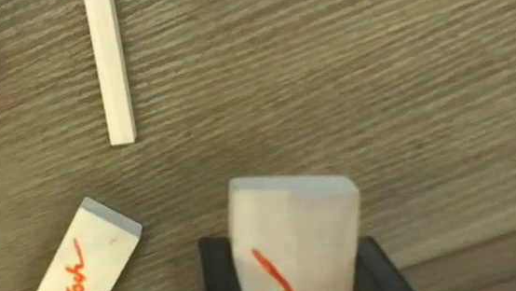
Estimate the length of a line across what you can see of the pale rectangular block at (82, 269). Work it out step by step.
Real size ≈ 2.8 cm
Edges: (55, 255), (113, 285)
Size in the image = √((113 − 55)² + (285 − 255)²) = 65 px
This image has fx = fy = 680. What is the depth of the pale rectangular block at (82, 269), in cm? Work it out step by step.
Distance = focal length × real size ÷ size in the image = 680 × 2.8 ÷ 65 = 29.3 cm
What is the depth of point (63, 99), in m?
0.29
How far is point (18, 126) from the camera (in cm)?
29.2
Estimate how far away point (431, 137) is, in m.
0.28
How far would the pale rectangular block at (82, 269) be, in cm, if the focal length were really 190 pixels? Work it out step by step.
Distance = focal length × real size ÷ size in the image = 190 × 2.8 ÷ 65 = 8.2 cm
